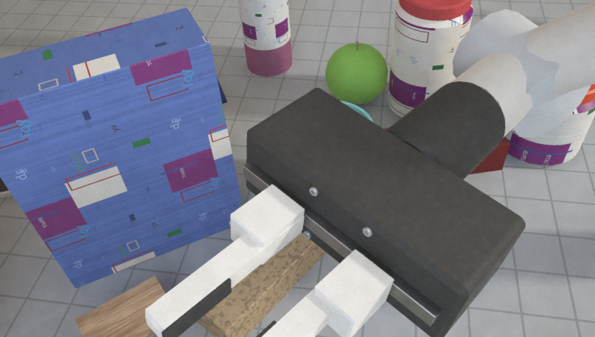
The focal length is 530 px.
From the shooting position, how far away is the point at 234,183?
0.48 meters

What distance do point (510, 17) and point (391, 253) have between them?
22.0 cm

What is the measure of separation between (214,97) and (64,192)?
0.442 ft

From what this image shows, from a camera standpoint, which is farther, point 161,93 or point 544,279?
point 544,279

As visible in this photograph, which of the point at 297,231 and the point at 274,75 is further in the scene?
the point at 274,75

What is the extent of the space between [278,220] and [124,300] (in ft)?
0.75

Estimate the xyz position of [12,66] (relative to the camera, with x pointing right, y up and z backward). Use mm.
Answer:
(-197, 70, -366)

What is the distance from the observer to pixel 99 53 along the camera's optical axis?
371 millimetres

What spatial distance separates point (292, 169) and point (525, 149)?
356 millimetres

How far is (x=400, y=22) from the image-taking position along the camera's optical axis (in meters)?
0.53

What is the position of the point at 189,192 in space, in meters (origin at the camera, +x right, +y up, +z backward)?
(-0.094, -0.020, -0.460)

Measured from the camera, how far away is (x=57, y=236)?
1.407 feet

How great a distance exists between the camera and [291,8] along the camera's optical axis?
797 mm

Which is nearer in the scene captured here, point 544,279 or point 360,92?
point 544,279

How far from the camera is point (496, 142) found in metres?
0.32

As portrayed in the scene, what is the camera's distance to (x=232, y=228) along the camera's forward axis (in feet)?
0.87

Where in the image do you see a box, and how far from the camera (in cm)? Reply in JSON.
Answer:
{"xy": [118, 144], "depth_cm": 39.6}

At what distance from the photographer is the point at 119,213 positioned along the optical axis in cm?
44.2
